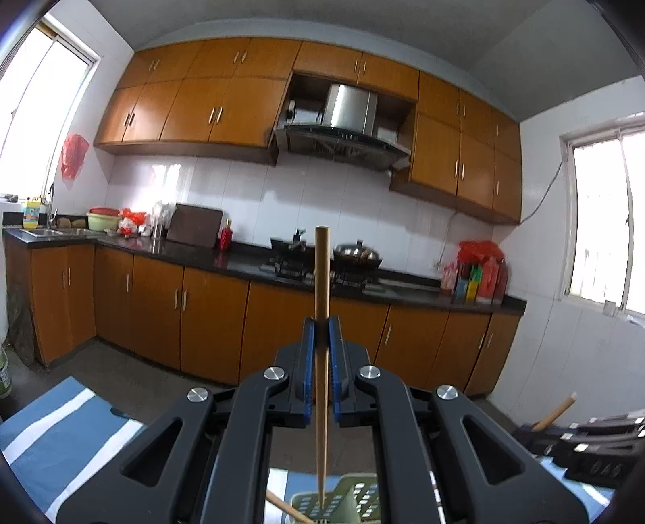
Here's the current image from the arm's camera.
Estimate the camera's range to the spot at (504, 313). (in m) About 1.411 metres.
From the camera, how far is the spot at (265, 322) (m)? About 1.277 metres.
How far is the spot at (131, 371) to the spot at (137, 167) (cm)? About 169.1 centimetres.
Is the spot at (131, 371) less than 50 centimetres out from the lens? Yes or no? No.
